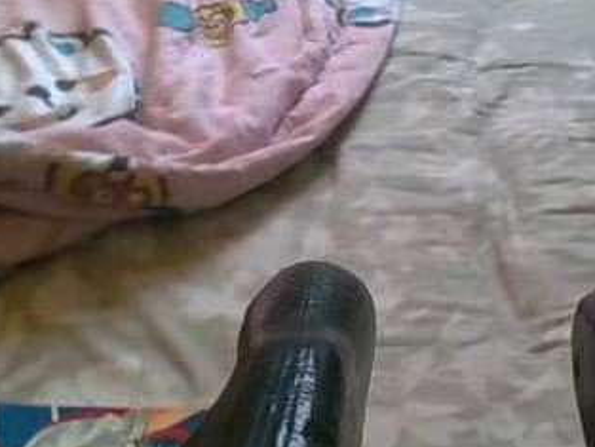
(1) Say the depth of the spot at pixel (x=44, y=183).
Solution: Around 51.7 centimetres.
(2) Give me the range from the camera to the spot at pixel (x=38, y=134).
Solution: It's roughly 51.6 centimetres from the lens.
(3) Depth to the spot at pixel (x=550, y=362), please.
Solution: I'd estimate 46.7 centimetres.
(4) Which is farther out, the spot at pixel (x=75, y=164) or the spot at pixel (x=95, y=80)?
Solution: The farther one is the spot at pixel (x=95, y=80).
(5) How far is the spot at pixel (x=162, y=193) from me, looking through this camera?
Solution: Maybe 53.9 centimetres.
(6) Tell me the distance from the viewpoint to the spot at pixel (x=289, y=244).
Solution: The spot at pixel (x=289, y=244) sits about 55.6 centimetres away.
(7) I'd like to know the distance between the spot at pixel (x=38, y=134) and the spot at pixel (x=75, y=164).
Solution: The distance is about 3.1 centimetres.
